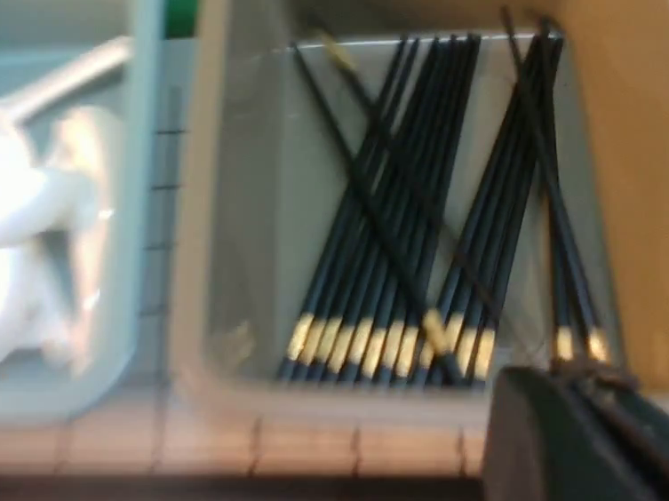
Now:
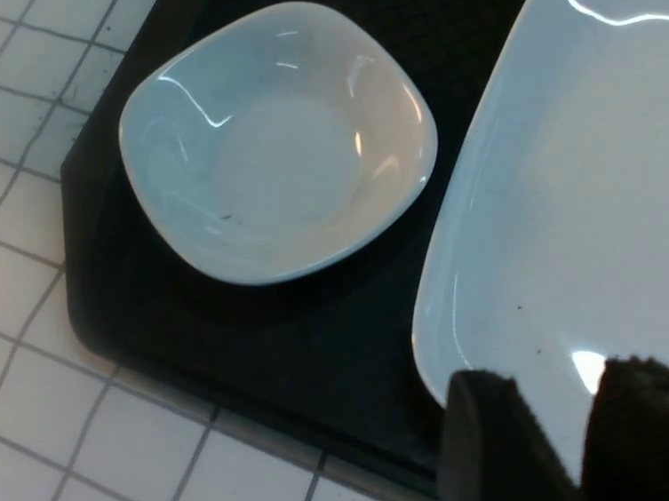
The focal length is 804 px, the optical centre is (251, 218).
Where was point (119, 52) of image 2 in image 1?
out of view
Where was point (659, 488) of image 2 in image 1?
on the gripper
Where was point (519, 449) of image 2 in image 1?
on the gripper
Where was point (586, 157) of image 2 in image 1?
out of view
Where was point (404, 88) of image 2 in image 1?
out of view
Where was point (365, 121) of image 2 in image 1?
out of view
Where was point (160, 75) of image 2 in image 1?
out of view
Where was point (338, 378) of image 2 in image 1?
out of view
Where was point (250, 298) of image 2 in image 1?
out of view
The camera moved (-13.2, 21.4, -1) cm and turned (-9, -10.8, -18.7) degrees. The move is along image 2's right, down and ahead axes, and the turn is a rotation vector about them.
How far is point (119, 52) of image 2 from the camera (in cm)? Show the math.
Same point in image 1: out of view, so can't triangulate
Depth by eye ≈ 42.5 cm
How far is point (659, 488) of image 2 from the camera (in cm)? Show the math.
Same point in image 1: it moves with the camera, so can't triangulate
Depth by eye ≈ 8.8 cm
